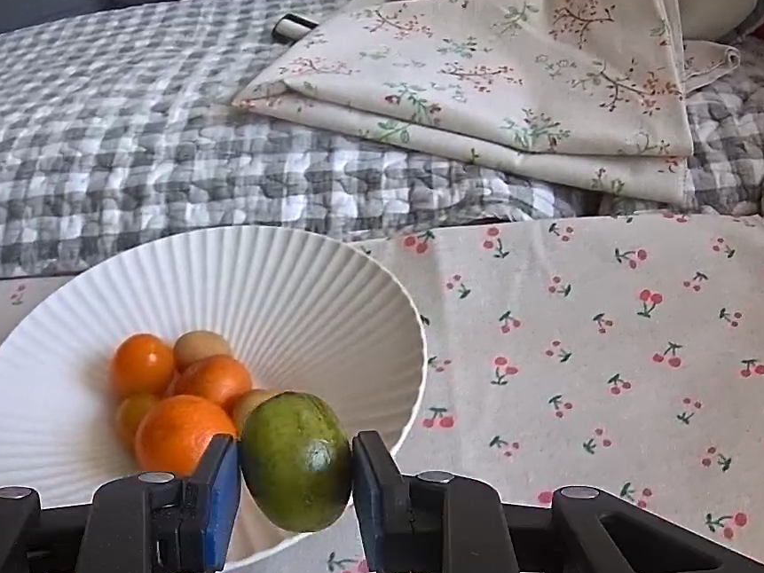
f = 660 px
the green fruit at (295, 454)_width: 2.3 centimeters
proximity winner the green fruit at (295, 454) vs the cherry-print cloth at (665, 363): The green fruit
